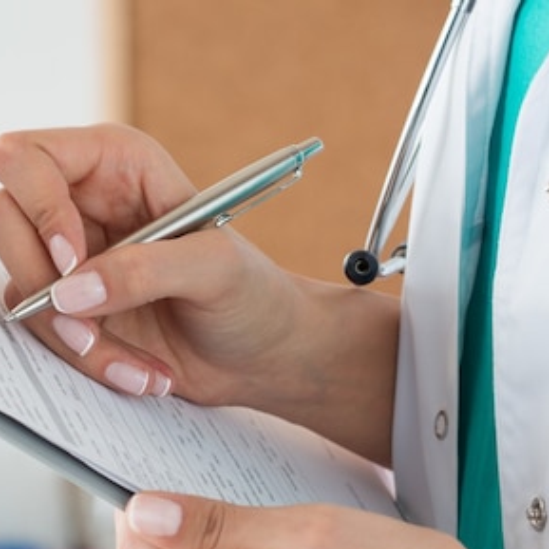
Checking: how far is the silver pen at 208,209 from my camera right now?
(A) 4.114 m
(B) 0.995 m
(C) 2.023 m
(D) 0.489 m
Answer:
(B) 0.995 m
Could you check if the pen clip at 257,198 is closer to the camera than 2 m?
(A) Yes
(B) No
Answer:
(A) Yes
